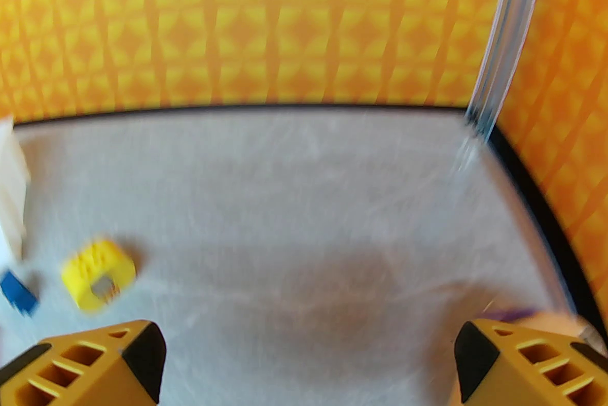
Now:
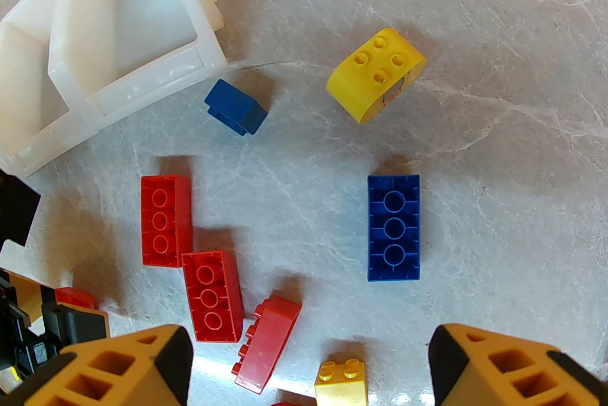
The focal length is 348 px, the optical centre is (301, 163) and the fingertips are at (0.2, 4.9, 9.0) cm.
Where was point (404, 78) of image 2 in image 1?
[110, 274]
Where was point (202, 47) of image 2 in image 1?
out of view
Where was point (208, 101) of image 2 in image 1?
[1, 286]
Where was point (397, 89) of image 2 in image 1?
[111, 285]
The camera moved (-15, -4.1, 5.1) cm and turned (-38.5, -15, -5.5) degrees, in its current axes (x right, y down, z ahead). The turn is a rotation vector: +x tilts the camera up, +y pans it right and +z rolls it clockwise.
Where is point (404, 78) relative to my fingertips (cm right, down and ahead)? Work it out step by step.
In image 1: (110, 274)
Lens distortion: too large to triangulate
Depth ≈ 20.7 cm
Right of the camera ≈ 6.5 cm
Down from the camera ≈ -5.4 cm
Offset = (right, down, depth) - fingertips = (6.5, -5.4, 20.7) - (0.2, 4.9, 9.0) = (6.3, -10.3, 11.7) cm
If I closed now, would that point be between the fingertips? no
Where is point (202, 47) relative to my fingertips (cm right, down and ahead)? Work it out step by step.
In image 1: out of view, so can't triangulate
Depth ≈ 21.8 cm
Right of the camera ≈ -6.8 cm
Down from the camera ≈ -7.8 cm
Offset = (right, down, depth) - fingertips = (-6.8, -7.8, 21.8) - (0.2, 4.9, 9.0) = (-7.0, -12.7, 12.8) cm
If I closed now, would that point be between the fingertips? no
